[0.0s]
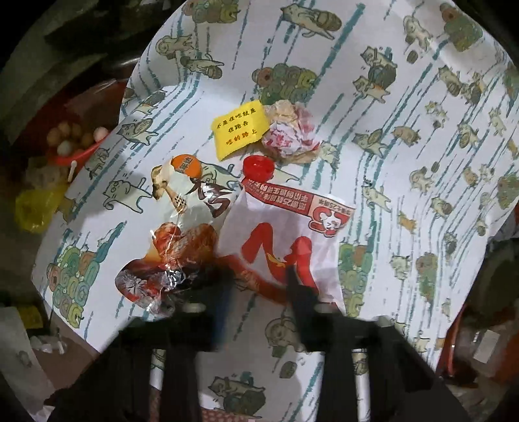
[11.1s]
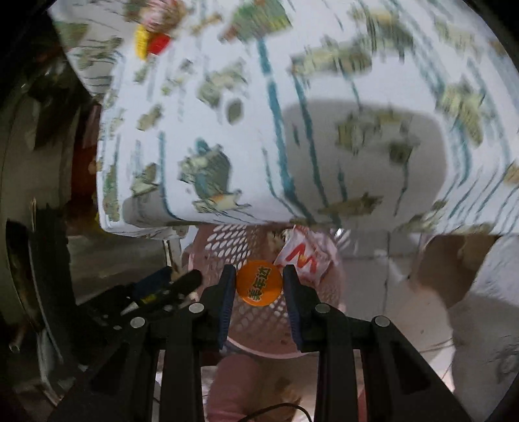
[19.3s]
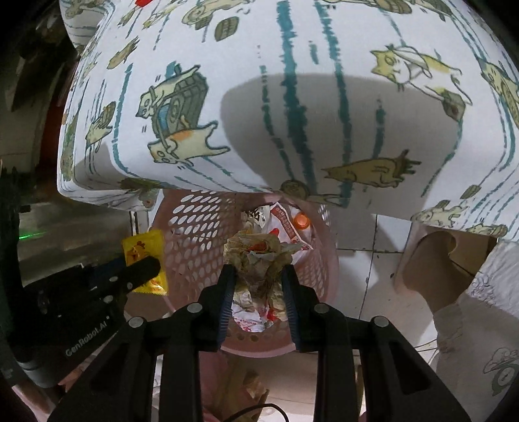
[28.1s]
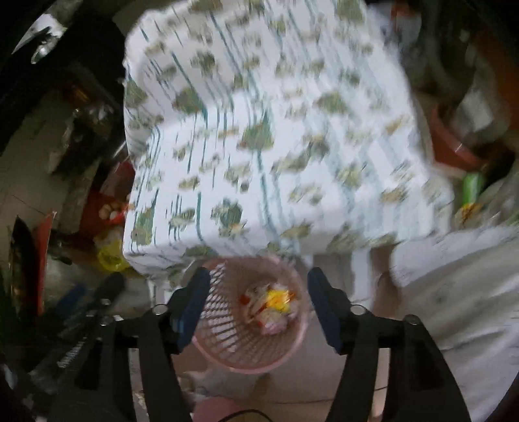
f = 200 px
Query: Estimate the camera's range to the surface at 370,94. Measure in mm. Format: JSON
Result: {"answer_mm": 295}
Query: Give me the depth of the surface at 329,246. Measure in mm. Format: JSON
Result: {"answer_mm": 283}
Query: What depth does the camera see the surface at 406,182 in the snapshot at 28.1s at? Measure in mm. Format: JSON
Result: {"answer_mm": 217}
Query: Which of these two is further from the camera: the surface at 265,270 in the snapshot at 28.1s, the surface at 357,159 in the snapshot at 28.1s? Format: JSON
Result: {"answer": "surface at 265,270 in the snapshot at 28.1s"}
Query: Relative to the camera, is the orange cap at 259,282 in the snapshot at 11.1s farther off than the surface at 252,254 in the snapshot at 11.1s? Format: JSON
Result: {"answer": false}
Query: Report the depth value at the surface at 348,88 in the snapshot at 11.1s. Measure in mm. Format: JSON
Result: {"answer_mm": 86}
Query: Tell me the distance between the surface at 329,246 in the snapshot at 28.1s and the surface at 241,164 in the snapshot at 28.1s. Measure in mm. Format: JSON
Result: {"answer_mm": 186}
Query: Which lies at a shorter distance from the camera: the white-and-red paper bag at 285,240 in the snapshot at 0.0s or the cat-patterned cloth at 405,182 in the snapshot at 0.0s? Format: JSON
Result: {"answer": "white-and-red paper bag"}
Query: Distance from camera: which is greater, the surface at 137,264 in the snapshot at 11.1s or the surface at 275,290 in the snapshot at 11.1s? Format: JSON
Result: {"answer": "surface at 137,264 in the snapshot at 11.1s"}
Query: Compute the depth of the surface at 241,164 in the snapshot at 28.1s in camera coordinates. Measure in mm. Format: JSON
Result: {"answer_mm": 307}
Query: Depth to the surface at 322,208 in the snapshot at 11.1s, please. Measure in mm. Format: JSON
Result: {"answer_mm": 123}
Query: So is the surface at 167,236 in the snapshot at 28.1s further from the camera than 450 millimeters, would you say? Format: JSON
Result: {"answer": false}
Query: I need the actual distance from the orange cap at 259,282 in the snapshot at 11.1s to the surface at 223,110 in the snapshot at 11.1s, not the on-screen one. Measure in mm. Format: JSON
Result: {"answer_mm": 116}
